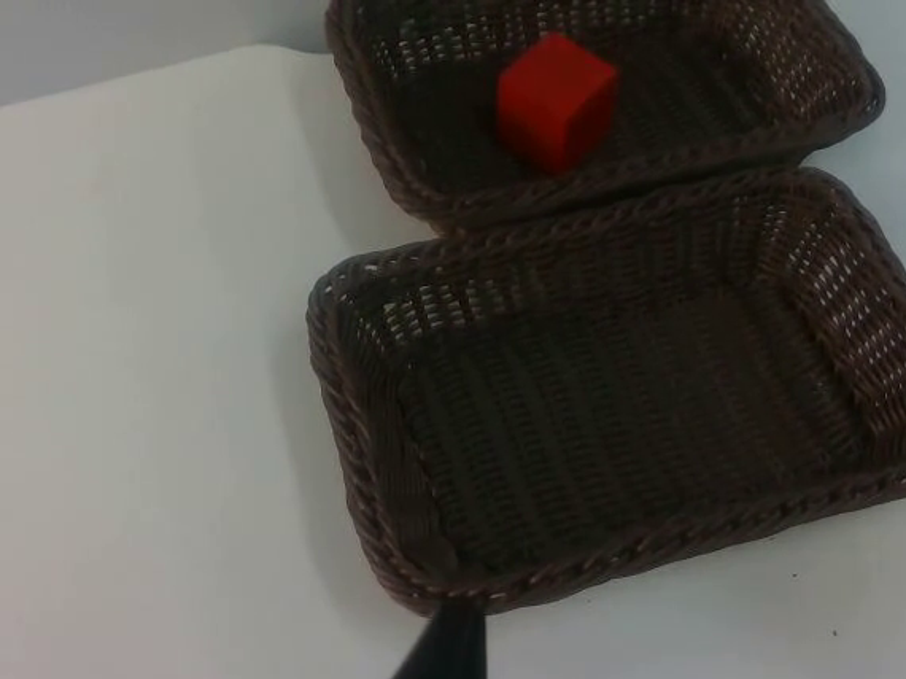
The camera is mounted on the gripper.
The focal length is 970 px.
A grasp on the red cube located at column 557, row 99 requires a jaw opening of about 7.3 cm.
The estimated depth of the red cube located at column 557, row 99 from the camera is 54.0 cm.
